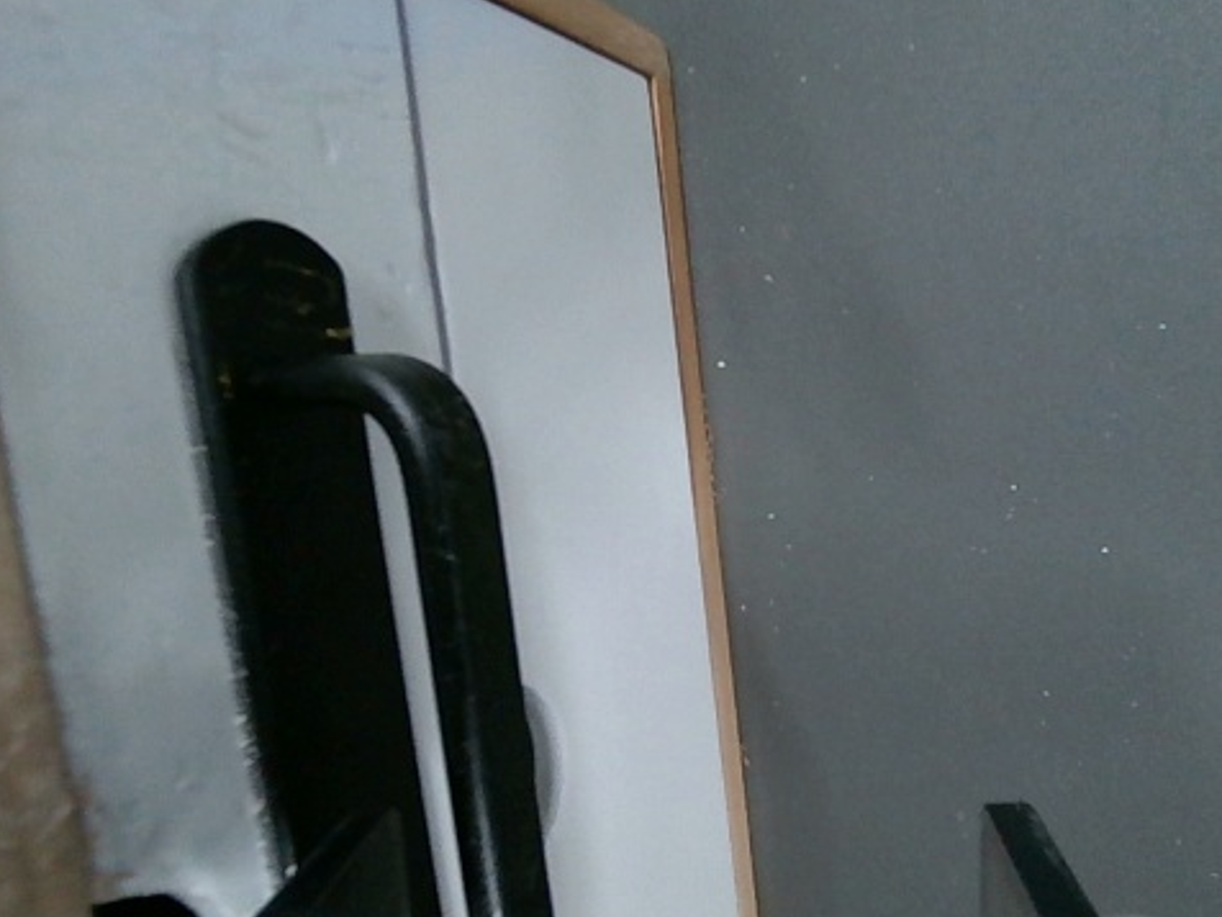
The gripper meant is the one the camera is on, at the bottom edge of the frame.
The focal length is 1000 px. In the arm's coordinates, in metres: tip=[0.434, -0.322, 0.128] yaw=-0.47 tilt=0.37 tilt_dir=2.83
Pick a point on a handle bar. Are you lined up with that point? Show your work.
Handle bar: pixel (471, 638)
Spot straight below the gripper: (890, 644)
Offset right in the picture ≈ -0.022 m
Offset up in the picture ≈ 0.045 m
Picture right, in the arm's axes = (cos(yaw), sin(yaw)) = (cos(-0.47), sin(-0.47)) = (0.892, -0.453)
Picture up, in the arm's axes = (-sin(yaw), cos(yaw)) = (0.453, 0.892)
Move = offset right * picture right + offset up * picture up = -0.022 * (0.892, -0.453) + 0.045 * (0.453, 0.892) = (0.001, 0.050) m
Goal = tip + move = (0.434, -0.322) + (0.001, 0.050) = (0.435, -0.272) m
Length of the move = sqrt(0.001^2 + 0.050^2) = 0.050 m
Lined up (within 0.02 m)? 0.050 >= 0.02, so no
